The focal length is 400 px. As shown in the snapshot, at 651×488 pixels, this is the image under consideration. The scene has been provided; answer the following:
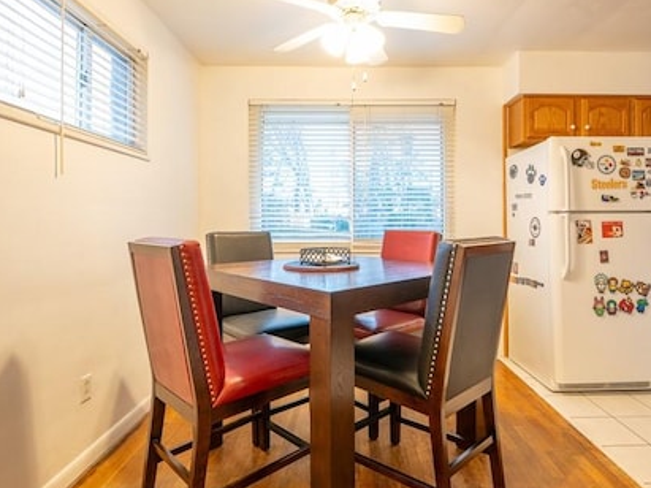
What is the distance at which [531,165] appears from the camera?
271 centimetres

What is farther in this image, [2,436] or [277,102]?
[277,102]

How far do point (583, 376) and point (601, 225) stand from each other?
3.20 ft

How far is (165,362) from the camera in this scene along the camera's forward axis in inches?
57.0

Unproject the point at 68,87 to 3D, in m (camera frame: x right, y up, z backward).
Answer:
(-1.12, 0.70, -1.78)

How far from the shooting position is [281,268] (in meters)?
1.87

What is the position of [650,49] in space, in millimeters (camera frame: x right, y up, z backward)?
(2501, 1497, -2805)

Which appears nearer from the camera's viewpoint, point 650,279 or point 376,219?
point 650,279

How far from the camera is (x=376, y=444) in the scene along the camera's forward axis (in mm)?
2027

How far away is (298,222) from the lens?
11.2 feet

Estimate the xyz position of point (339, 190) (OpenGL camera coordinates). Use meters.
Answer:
(0.13, 0.46, -3.35)

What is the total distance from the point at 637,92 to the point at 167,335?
3628 mm

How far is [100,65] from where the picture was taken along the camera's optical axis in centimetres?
206

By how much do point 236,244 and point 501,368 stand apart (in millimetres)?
2213

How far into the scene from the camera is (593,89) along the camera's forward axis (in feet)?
9.49

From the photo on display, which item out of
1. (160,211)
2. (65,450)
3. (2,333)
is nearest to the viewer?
(2,333)

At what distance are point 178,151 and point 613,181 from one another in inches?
118

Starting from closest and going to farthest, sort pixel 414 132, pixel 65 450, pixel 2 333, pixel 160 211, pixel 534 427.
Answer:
pixel 2 333, pixel 65 450, pixel 534 427, pixel 160 211, pixel 414 132

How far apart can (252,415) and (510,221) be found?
7.79 ft

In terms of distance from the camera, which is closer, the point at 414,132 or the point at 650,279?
the point at 650,279

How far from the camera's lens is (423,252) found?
239 centimetres

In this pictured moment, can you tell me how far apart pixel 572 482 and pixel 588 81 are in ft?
9.07

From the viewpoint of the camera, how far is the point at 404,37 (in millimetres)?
2703
